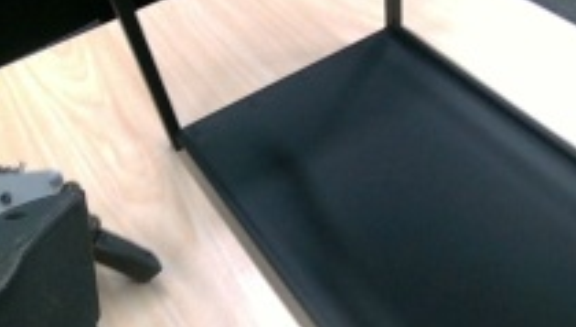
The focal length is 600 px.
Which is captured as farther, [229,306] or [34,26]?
[34,26]

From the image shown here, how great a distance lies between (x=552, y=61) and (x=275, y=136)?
0.211 metres

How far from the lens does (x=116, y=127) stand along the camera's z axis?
1.451ft

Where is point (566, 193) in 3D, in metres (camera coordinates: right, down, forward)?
(0.161, 0.017, 0.337)

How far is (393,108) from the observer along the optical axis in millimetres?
407

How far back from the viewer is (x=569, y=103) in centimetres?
39.6

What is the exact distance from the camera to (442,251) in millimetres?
322

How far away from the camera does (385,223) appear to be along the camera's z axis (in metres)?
0.340

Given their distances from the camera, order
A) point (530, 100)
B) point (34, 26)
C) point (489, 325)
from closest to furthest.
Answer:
point (489, 325), point (530, 100), point (34, 26)

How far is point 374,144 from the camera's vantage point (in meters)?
0.386

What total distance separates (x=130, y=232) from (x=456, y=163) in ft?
0.674

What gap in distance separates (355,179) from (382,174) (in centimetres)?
1.7

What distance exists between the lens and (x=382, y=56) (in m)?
0.448

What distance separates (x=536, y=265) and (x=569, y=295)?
22mm

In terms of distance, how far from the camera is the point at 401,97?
0.414 meters

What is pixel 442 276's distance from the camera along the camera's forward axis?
0.311 m

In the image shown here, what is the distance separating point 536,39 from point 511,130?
0.112m

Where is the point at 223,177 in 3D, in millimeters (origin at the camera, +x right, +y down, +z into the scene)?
(-40, 9, 381)

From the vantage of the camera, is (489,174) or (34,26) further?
(34,26)

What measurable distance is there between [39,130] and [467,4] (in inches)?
13.91

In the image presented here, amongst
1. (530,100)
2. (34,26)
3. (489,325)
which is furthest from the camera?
(34,26)

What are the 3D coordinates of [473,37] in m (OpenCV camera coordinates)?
(0.145, -0.099, 0.462)

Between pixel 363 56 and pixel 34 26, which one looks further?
pixel 34 26
